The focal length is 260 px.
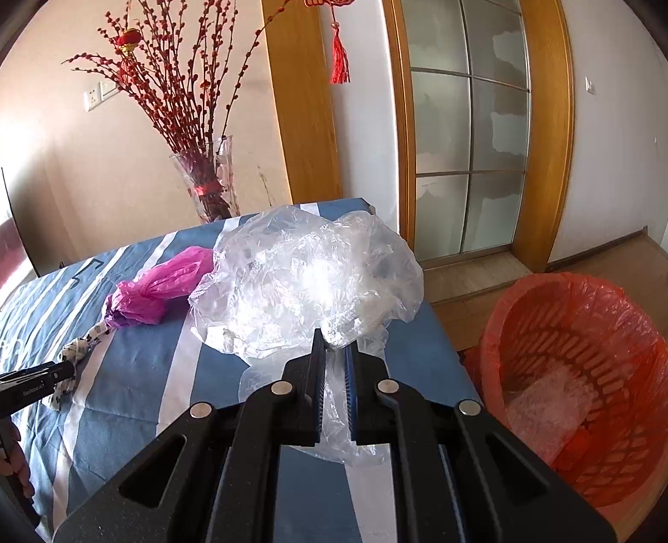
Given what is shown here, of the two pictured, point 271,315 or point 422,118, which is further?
point 422,118

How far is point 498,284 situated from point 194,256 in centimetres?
149.5

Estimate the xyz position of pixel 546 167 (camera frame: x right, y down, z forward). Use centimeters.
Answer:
(115.2, -56.5, 100.0)

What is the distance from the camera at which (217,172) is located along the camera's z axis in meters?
0.450

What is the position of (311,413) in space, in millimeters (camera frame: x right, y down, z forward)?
(-7, 42, 69)

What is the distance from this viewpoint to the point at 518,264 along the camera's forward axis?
54.95 inches

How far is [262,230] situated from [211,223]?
0.326 m

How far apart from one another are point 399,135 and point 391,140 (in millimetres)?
33

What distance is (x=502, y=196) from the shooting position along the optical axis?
126.8cm

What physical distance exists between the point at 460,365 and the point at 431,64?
1.230 meters

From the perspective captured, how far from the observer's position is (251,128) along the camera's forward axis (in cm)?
67.3

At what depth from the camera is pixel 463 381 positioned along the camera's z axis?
5.99 inches

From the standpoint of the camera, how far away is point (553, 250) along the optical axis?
1.182 meters

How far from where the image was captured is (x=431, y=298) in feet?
4.215

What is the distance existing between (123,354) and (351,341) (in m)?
0.242

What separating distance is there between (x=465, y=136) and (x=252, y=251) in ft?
4.274

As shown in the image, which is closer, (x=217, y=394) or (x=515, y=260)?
(x=217, y=394)

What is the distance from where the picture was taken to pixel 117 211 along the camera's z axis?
0.712 m

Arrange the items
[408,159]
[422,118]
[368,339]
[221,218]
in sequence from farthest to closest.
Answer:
1. [422,118]
2. [408,159]
3. [221,218]
4. [368,339]

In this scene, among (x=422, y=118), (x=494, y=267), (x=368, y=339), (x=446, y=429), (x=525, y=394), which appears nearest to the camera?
(x=446, y=429)

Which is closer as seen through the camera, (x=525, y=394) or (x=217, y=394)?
(x=217, y=394)

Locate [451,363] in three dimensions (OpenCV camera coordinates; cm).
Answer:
(8.3, 6.5, 16.6)

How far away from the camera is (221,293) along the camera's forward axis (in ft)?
0.495
